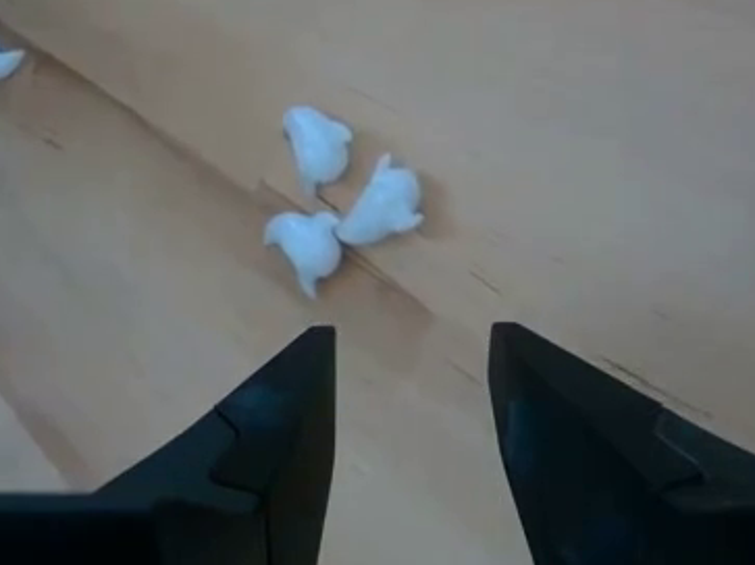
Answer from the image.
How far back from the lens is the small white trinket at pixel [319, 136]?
Somewhere near 0.19 m.

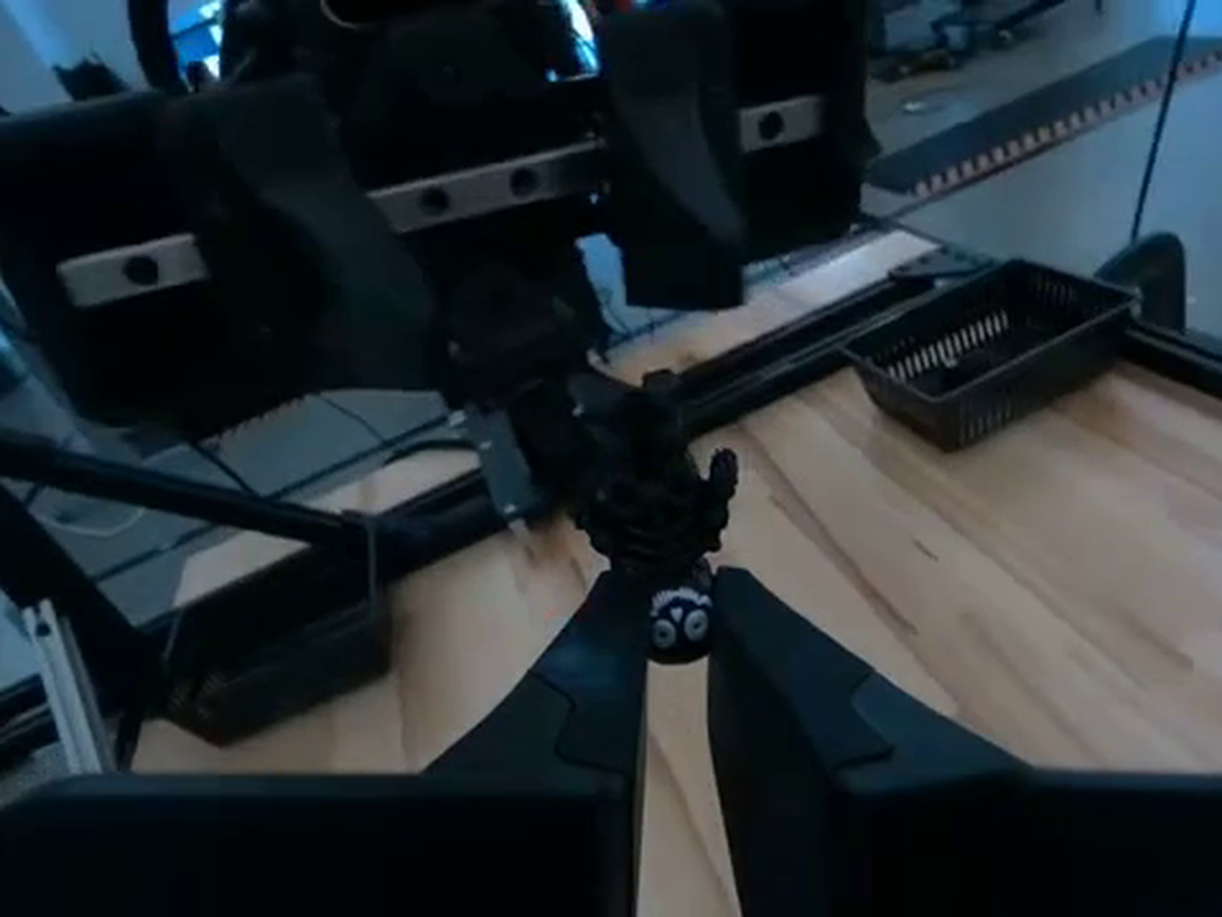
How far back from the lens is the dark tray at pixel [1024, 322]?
Somewhere near 0.60 m.

